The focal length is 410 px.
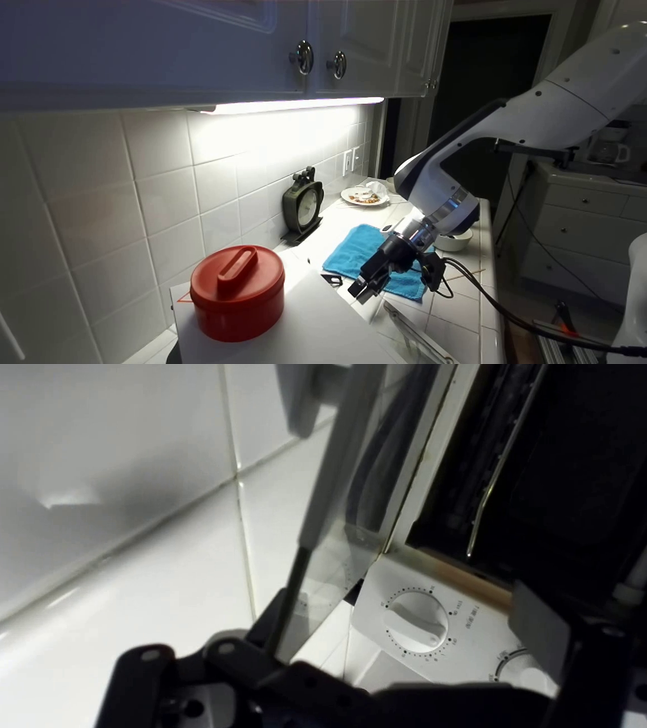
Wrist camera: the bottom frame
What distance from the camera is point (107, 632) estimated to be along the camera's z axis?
139mm

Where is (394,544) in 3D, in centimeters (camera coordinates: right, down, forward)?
(4.7, 0.0, 27.5)

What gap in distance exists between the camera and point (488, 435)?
1.050 ft

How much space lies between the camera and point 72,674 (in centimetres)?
13.4

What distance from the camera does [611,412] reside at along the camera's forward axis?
373mm

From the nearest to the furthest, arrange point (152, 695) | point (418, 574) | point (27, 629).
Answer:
point (152, 695), point (27, 629), point (418, 574)

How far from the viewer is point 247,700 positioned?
0.112 m

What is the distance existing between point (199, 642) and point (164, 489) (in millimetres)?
82

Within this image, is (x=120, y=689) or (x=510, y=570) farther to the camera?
(x=510, y=570)

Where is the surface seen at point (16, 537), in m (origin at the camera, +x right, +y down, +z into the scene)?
(-0.075, -0.002, 0.101)

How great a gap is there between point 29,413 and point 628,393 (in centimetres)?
44.7

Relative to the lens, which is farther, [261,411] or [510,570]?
[510,570]

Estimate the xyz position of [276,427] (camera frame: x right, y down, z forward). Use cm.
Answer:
(-1.9, -4.7, 16.5)

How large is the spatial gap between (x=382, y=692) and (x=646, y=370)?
1.391 ft

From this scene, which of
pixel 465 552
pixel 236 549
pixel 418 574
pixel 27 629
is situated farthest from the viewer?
pixel 465 552

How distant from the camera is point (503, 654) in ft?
0.827

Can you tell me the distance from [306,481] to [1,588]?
12.9 centimetres

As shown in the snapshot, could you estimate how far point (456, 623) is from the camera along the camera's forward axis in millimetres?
264

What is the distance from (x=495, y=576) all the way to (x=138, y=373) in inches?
9.24

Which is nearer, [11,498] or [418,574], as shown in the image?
[11,498]

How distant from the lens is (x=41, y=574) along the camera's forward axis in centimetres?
11.0

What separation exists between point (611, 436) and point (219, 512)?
382 millimetres

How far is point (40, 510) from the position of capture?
10.3cm
